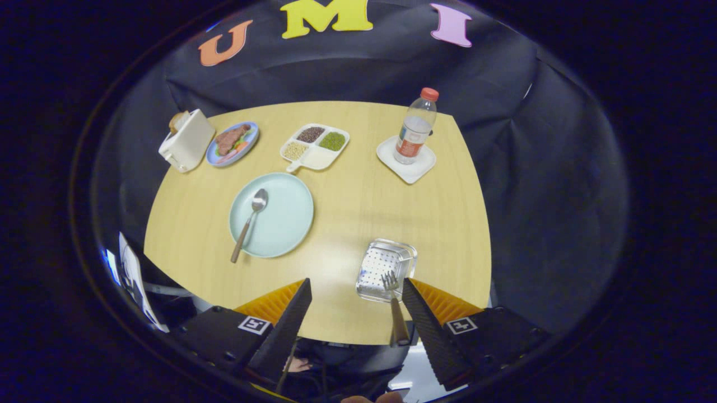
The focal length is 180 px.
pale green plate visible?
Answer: yep
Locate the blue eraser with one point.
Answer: This photo doesn't show any blue eraser.
